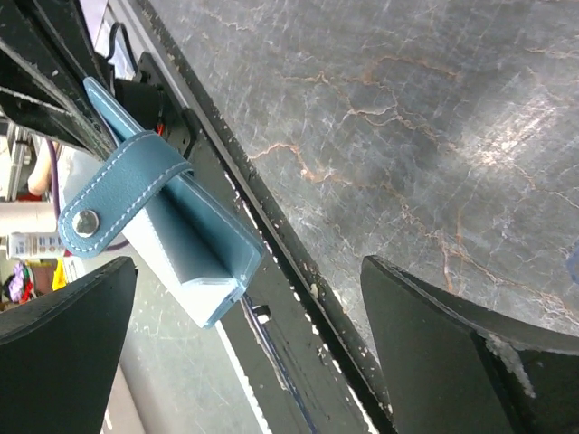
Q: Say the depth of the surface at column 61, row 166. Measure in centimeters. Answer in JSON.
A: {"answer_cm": 86.0}
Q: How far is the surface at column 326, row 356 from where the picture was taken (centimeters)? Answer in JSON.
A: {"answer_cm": 33.1}
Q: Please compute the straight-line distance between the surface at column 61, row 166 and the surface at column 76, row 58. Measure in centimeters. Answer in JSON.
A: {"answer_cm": 82.4}
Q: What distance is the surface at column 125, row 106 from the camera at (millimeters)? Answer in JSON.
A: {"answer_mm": 463}
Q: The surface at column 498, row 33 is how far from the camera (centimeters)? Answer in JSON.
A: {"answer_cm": 24.2}
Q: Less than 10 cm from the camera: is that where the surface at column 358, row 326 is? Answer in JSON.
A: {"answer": false}
